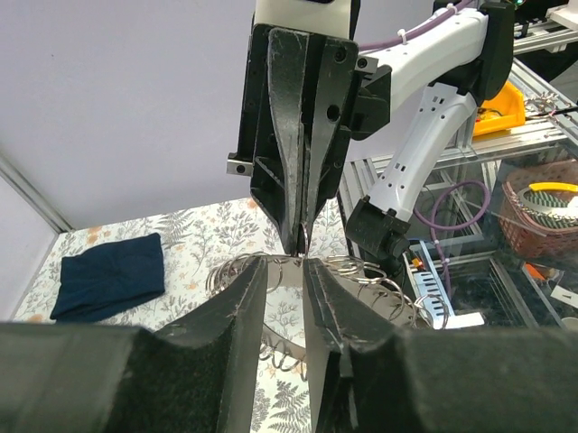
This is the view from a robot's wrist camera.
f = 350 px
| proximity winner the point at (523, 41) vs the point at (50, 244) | The point at (50, 244). |
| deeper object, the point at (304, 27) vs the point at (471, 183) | The point at (471, 183). |
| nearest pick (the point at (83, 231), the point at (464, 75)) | The point at (464, 75). |
